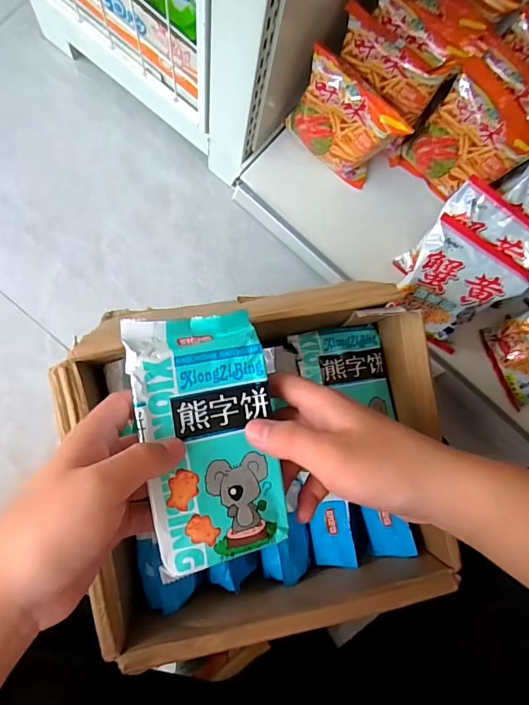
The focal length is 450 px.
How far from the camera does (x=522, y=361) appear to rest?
0.597m

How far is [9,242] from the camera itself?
0.674 meters

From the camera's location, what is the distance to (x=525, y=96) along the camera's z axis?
1.729 ft

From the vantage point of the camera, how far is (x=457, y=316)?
565 millimetres

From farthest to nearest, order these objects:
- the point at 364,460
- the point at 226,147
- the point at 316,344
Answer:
the point at 226,147, the point at 316,344, the point at 364,460

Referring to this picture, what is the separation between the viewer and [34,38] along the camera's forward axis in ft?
2.310

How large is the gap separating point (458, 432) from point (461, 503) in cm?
50.2

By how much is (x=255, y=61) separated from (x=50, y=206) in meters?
0.402

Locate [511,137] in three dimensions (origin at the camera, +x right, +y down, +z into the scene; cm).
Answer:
(29.9, -26.1, 54.4)

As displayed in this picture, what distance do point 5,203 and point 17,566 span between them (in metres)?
0.636

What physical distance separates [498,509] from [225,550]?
0.161m

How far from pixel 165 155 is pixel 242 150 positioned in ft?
0.574

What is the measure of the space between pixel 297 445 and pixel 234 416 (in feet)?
0.177

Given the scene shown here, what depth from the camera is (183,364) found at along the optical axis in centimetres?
28.0

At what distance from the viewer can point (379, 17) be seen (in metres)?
0.523

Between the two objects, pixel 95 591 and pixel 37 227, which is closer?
pixel 95 591

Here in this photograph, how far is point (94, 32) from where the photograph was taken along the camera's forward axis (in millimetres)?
603

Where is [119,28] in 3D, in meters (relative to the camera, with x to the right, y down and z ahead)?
(-0.181, -0.404, 0.562)

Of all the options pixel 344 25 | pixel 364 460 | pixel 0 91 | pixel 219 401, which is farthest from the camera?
pixel 0 91

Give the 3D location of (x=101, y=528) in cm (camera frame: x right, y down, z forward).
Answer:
(-8.1, 8.8, 22.5)

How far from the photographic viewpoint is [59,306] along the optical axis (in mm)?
675

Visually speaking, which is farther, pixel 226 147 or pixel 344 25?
pixel 226 147

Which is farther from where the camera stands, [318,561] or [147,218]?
[147,218]
